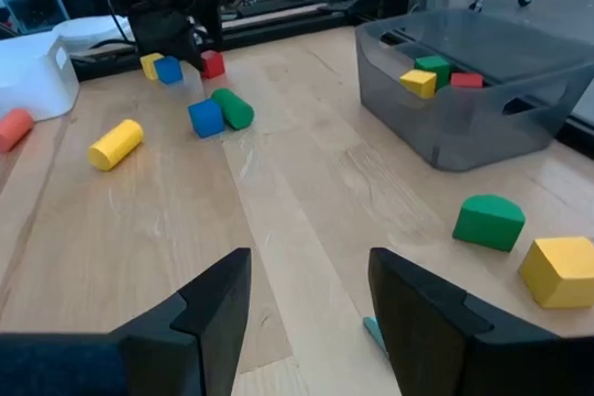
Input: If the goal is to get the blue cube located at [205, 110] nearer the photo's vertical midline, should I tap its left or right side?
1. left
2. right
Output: 1
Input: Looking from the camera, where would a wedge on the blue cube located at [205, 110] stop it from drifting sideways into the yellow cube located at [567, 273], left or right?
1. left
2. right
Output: 2
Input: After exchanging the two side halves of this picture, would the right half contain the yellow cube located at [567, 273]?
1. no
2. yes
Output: 1
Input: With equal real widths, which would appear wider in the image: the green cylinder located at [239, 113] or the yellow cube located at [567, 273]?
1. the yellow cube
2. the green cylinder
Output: 1
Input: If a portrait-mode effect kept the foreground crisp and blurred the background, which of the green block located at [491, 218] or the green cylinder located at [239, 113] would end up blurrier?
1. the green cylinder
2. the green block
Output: 1
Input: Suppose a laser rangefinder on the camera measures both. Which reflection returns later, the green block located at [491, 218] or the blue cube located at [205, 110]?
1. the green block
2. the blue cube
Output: 2
